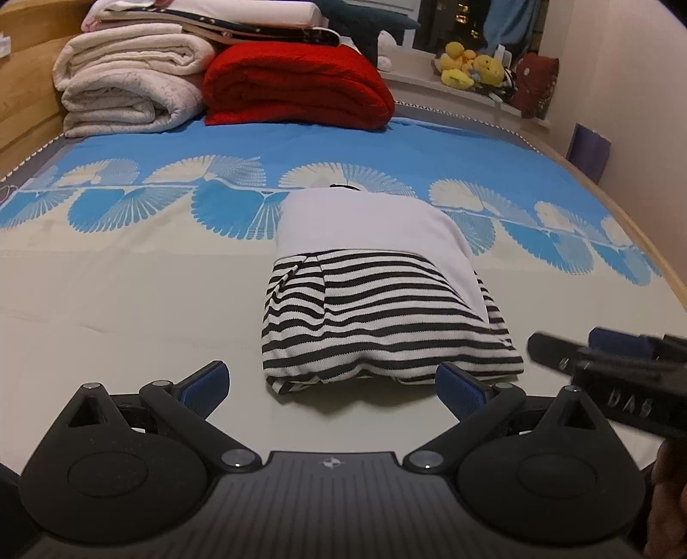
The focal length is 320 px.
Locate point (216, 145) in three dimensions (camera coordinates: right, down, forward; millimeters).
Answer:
(-296, -350, 687)

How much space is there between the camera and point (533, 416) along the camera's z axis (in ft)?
0.252

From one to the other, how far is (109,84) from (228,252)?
31.79 inches

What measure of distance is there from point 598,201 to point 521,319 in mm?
835

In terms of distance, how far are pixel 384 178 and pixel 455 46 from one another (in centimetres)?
118.8

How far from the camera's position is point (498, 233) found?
0.538 m

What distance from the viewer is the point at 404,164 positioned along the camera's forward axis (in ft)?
2.342

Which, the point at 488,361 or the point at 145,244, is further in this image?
the point at 145,244

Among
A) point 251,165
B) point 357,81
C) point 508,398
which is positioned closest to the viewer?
point 508,398

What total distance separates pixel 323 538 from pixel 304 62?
0.913 meters

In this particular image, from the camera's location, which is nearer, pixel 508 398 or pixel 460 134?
pixel 508 398

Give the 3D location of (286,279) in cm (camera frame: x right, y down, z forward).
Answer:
(-4.7, -0.8, 29.9)

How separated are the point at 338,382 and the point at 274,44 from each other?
2.992ft

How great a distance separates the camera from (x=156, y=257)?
1.260ft

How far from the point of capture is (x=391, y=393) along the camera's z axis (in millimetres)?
287

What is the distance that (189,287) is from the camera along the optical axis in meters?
0.353

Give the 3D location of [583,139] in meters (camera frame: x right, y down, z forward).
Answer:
(1.125, -0.672, 0.990)

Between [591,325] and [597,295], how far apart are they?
0.108 metres

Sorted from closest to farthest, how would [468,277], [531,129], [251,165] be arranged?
1. [468,277]
2. [251,165]
3. [531,129]

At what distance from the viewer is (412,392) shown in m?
0.289

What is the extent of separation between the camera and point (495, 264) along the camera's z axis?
0.463 metres

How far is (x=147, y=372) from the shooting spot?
0.869 ft
